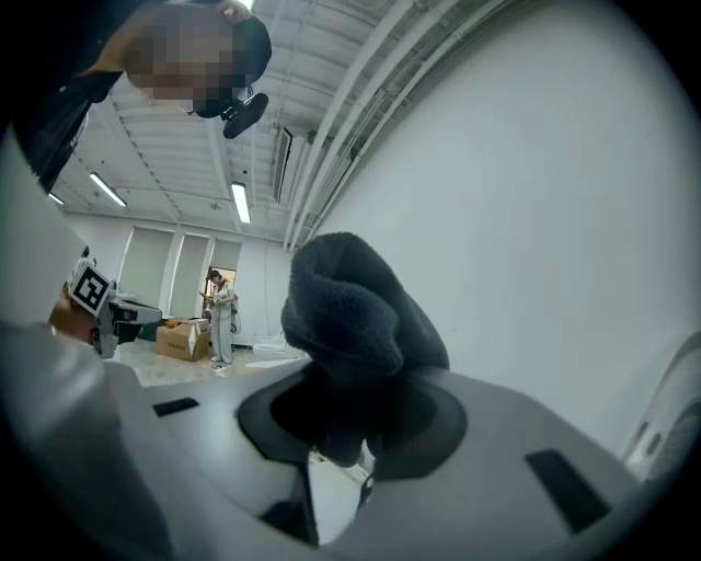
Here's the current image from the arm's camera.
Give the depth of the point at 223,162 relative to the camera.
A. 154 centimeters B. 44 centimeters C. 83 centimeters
A
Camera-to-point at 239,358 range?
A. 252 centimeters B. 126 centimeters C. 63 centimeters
A
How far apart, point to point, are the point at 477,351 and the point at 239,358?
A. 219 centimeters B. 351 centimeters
B
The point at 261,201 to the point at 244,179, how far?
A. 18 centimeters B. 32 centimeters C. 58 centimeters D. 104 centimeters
C
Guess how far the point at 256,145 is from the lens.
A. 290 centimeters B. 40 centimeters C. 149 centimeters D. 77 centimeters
C
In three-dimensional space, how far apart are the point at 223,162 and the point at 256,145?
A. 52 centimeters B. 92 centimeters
A
